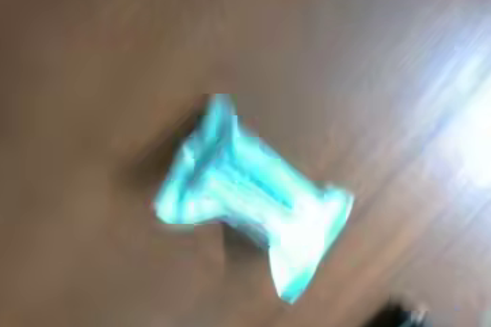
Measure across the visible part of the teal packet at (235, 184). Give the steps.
Physical size: about 12.6 cm
Endpoints: (179, 148), (331, 246)
Apparent size = sqrt((331 - 179)^2 + (246 - 148)^2) = 181 px
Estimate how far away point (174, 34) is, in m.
0.286
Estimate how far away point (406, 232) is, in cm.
33.5
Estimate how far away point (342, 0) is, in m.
0.281
